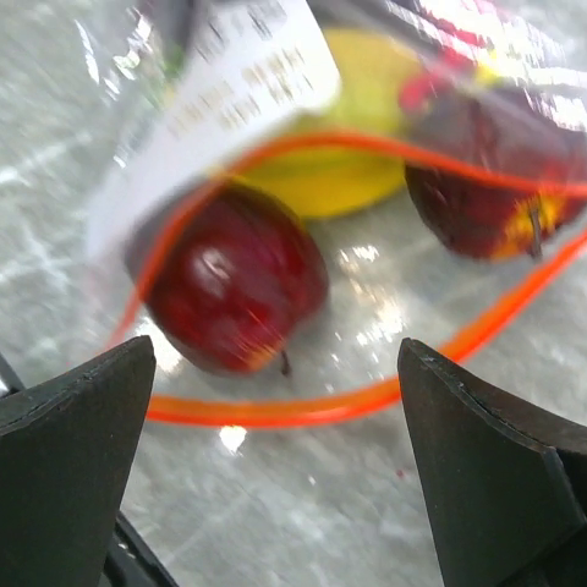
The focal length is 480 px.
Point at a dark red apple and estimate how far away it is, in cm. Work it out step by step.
Location: (241, 281)
Edges: (181, 352), (297, 217)
Apparent size = √((297 − 181)² + (352 − 217)²) = 178 px
Real size ≈ 7.3 cm
Depth = focal length × real size / apparent size = 480 × 7.3 / 178 = 19.7 cm
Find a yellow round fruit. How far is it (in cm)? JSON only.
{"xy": [321, 182], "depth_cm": 22.2}
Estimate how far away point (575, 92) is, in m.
0.252
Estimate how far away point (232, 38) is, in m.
0.149
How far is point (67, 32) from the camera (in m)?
0.296
